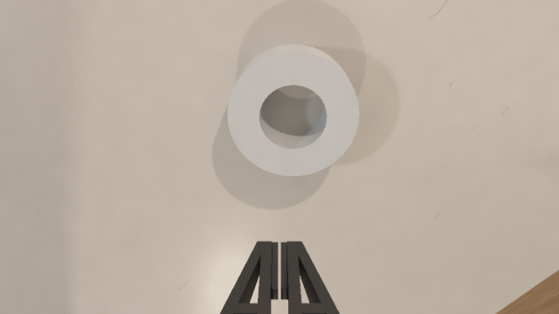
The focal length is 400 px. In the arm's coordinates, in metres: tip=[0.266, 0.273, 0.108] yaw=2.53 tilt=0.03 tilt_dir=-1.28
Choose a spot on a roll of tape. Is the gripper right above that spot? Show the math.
Roll of tape: pixel (308, 143)
Going straight down, the gripper lands at: (283, 129)
Gap right in the picture ≈ 0.013 m
Gap up in the picture ≈ -0.001 m
Picture right, in the arm's axes = (cos(yaw), sin(yaw)) = (cos(2.53), sin(2.53)) = (-0.819, 0.574)
Picture up, in the arm's axes = (-sin(yaw), cos(yaw)) = (-0.574, -0.819)
Move = gap right × picture right + gap up × picture up = 0.013 × (-0.819, 0.574) + (-0.001) × (-0.574, -0.819) = (-0.010, 0.008) m
New position = tip + move = (0.266, 0.273) + (-0.010, 0.008) = (0.256, 0.281) m
Length of the move = √((-0.010)² + 0.008²) = 0.013 m
Lined up (within 0.02 m)? 0.013 < 0.02, so yes
